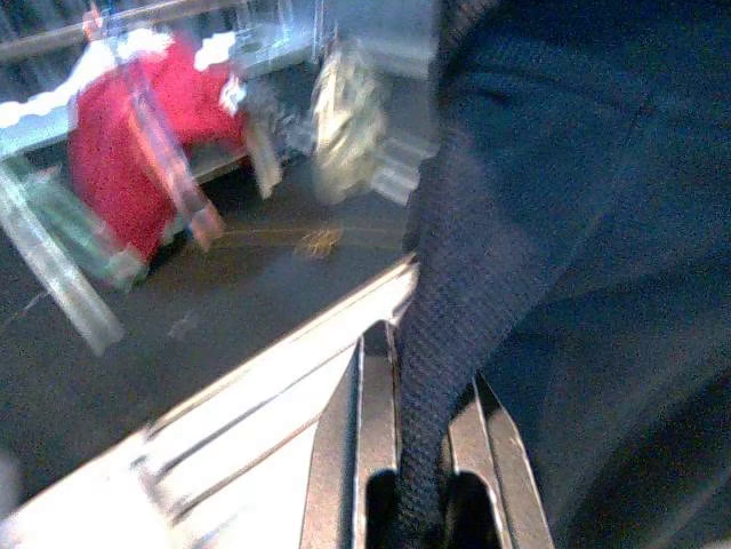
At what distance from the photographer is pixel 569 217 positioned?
85 millimetres

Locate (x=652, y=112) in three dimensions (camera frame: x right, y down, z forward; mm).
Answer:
(54, -30, 88)

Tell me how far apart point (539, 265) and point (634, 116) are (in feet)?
0.12

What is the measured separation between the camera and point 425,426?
70mm

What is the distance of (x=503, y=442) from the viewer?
0.228 ft

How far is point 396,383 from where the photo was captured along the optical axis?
0.252 ft

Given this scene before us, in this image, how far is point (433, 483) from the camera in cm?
6.9

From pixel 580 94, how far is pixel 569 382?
0.224ft

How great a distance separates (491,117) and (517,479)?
6.2 centimetres

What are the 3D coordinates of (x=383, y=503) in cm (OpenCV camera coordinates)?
(0.2, 3.3, 6.7)

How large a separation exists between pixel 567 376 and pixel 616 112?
2.45 inches

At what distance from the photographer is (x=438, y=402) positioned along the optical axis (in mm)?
71

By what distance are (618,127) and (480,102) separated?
0.088 feet

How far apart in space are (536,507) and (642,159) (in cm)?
6.7

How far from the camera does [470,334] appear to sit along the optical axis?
74 millimetres

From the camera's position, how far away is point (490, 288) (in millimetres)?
76

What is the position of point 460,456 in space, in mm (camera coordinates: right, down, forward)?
(13, 26, 67)

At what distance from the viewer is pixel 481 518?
66 millimetres
